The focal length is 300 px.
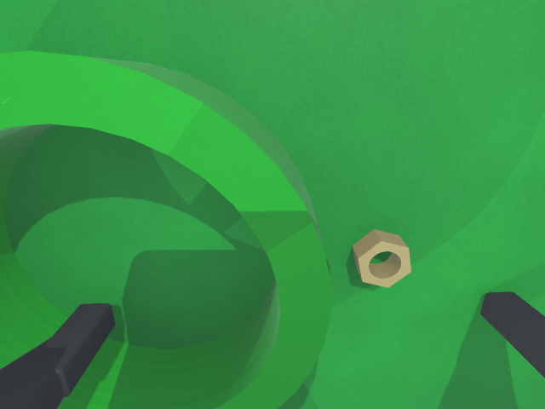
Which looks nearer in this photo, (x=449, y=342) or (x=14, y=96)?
(x=14, y=96)

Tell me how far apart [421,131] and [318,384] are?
0.089 metres

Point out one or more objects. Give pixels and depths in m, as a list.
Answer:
- nut (387, 267): 0.083 m

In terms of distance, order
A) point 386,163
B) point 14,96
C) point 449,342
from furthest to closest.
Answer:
1. point 449,342
2. point 386,163
3. point 14,96

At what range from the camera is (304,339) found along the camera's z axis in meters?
0.066

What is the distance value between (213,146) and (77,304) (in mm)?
78

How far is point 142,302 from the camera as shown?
0.093 m

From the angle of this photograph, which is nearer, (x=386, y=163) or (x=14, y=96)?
(x=14, y=96)

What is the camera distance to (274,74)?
68 mm

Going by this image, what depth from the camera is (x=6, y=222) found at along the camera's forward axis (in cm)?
8.3

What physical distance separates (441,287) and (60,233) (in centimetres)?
11.0

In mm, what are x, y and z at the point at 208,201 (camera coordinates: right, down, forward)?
(-17, -1, 80)

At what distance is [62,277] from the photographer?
0.090 m

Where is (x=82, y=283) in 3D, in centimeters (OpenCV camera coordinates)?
(-5.7, 2.4, 9.1)

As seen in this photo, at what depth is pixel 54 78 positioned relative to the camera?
4.6cm

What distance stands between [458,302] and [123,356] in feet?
0.344

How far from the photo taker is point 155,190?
79mm

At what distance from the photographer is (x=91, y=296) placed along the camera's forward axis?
92 millimetres
